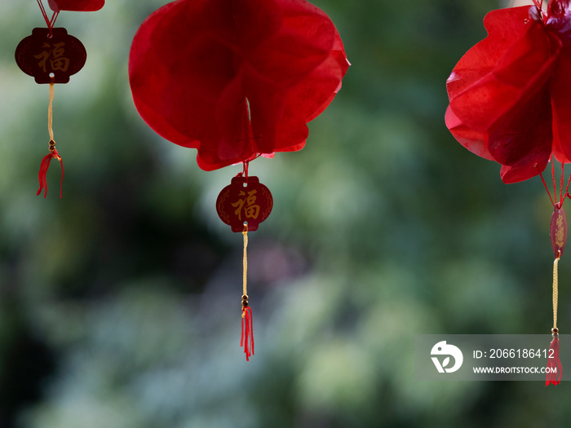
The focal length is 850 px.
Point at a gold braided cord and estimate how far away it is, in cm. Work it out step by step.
Pixel: (555, 292)
Opposite edges: (555, 258), (555, 328)
Span in the image = 328 - 258 = 70 px
Actual span ≈ 4.1 cm
Depth = focal length × actual span / span in the image = 850 × 4.1 / 70 = 49.8 cm
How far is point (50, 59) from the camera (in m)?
0.482
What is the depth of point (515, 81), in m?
0.493
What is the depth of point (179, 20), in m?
0.478
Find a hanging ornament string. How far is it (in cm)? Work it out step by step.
Pixel: (246, 307)
Opposite edges: (245, 222), (248, 359)
Span in the image = √((248 - 245)² + (359 - 222)²) = 137 px
Actual span ≈ 8.8 cm
Depth = focal length × actual span / span in the image = 850 × 8.8 / 137 = 54.6 cm
